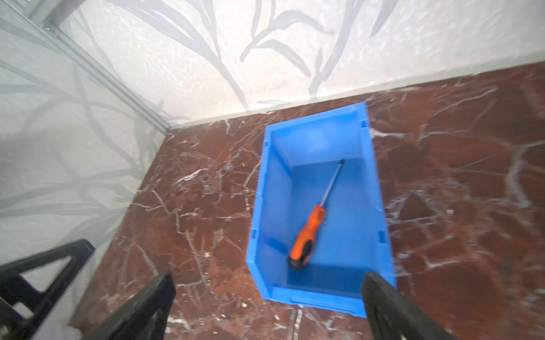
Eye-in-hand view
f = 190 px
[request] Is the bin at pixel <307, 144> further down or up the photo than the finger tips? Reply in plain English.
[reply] The bin at pixel <307, 144> is further up in the photo.
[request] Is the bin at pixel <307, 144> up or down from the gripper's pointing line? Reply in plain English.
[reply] To aim directly at the bin at pixel <307, 144>, the end effector must shift, in its own frame, down.
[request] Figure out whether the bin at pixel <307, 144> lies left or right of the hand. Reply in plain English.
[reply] In the photo, the bin at pixel <307, 144> is found to the right of the gripper.
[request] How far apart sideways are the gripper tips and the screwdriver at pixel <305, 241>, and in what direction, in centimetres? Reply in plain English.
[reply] Measured sideways from the fingers, the position of the screwdriver at pixel <305, 241> is 6.4 cm to the right.
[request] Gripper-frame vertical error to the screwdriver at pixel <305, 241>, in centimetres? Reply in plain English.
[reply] In the gripper's own frame, the vertical correction needed to align with the screwdriver at pixel <305, 241> is 13.9 cm down.
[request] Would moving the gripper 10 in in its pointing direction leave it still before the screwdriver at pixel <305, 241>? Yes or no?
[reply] no
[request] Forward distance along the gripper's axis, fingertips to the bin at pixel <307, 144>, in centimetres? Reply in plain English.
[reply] Ignoring sideways offset, the bin at pixel <307, 144> is ahead of the fingertips along the gripper's axis by 26.1 cm.
